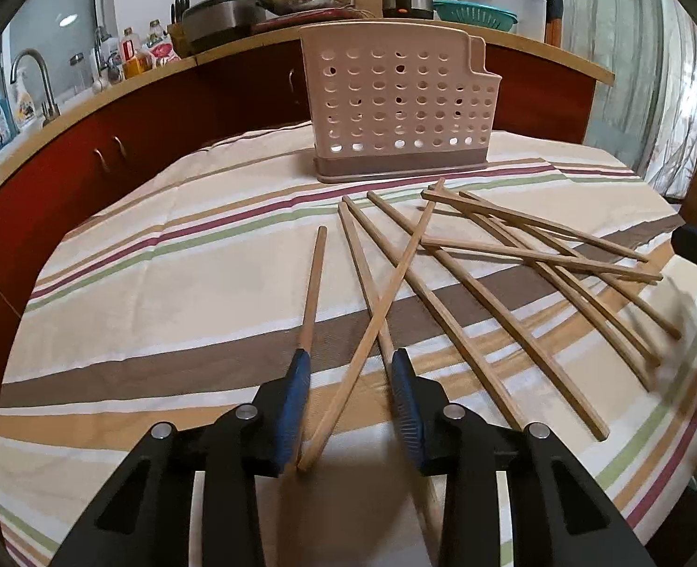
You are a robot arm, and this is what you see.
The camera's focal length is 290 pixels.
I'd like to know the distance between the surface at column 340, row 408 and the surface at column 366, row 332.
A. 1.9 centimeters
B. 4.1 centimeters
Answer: B
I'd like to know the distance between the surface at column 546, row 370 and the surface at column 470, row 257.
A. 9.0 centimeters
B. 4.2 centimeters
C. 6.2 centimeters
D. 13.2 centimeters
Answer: A
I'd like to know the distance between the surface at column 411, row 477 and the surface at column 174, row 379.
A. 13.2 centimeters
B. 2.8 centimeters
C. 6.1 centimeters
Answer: A
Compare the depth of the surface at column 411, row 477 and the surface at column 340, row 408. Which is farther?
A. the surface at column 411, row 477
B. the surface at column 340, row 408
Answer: B
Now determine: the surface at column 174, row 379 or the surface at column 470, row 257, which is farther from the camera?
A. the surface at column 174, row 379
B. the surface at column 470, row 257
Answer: B
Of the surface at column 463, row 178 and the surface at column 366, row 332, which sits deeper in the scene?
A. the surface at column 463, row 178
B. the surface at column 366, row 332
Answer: A
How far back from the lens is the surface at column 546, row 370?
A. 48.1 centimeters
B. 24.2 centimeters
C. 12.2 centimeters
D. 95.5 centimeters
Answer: C
